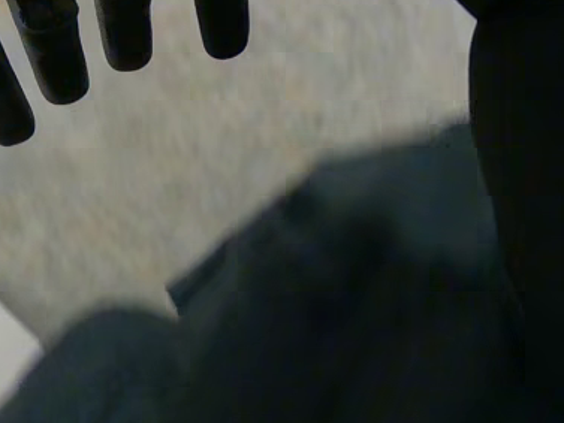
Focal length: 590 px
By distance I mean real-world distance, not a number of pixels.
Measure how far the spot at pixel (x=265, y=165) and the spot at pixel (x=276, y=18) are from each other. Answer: 0.116 m
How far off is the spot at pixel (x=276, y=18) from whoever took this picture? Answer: 0.488 m
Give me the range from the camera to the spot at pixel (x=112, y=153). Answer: 0.468 m
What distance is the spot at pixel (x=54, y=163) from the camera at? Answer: 0.460 m
